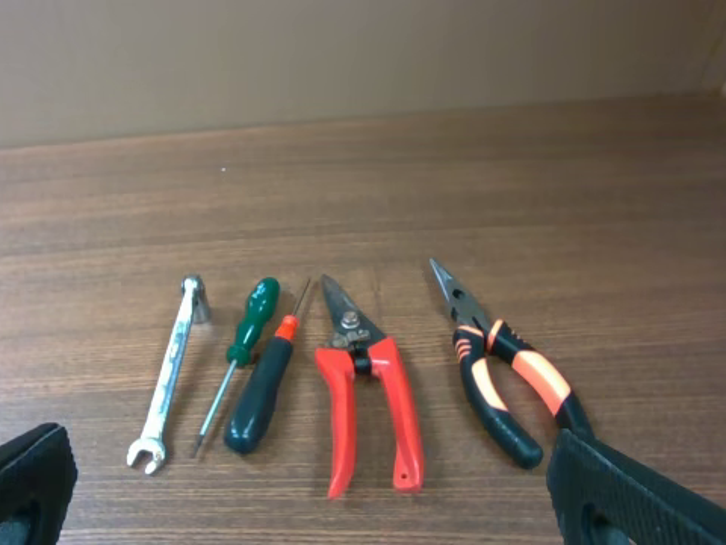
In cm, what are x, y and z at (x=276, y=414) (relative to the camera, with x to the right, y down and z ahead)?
(-5.1, 8.2, 28.0)

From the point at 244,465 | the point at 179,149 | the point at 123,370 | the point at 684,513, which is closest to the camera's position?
the point at 684,513

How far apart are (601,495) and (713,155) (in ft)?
1.86

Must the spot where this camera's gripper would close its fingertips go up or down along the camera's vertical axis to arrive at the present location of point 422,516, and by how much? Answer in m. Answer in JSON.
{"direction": "down", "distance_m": 0.083}

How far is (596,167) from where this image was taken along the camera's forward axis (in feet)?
1.68

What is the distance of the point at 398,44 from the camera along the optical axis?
565mm

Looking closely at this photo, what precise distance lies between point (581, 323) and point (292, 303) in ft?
0.64

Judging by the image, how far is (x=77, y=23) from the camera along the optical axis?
19.30 inches

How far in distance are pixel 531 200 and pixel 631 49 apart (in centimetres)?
30.2

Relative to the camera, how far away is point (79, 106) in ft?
1.78

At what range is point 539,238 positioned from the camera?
1.367 ft

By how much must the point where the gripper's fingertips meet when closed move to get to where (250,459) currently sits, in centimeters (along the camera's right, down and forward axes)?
(-5.0, 6.6, 16.4)

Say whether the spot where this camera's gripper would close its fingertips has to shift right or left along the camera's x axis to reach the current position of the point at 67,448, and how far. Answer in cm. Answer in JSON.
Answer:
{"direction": "left", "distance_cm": 4.6}

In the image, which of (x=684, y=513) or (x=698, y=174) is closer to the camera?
(x=684, y=513)

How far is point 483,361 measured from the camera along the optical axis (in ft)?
0.96

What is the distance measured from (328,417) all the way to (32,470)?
8.37 inches

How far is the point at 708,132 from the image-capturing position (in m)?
0.57

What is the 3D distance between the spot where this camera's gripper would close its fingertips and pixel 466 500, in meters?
0.18

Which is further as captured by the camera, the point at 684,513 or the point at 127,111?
the point at 127,111

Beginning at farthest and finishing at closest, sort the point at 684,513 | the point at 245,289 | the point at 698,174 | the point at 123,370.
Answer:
the point at 698,174 → the point at 245,289 → the point at 123,370 → the point at 684,513

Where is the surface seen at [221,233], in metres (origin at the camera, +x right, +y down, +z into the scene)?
(-0.123, -0.033, 0.416)

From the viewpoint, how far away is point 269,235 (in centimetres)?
41.7

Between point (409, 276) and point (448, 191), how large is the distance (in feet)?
0.44

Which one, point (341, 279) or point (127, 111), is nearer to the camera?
point (341, 279)

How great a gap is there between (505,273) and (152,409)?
265 millimetres

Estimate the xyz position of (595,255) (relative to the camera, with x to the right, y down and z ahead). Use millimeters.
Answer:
(178, -13, 399)

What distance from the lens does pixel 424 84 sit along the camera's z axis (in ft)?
1.97
